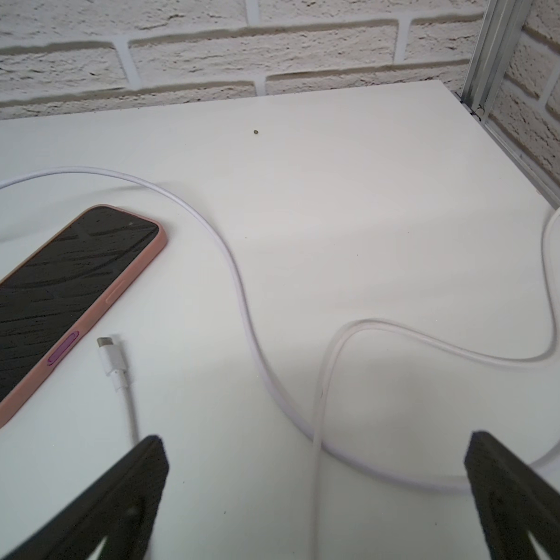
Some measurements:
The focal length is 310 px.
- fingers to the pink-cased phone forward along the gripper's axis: 0.059 metres.
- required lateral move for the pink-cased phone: Left.
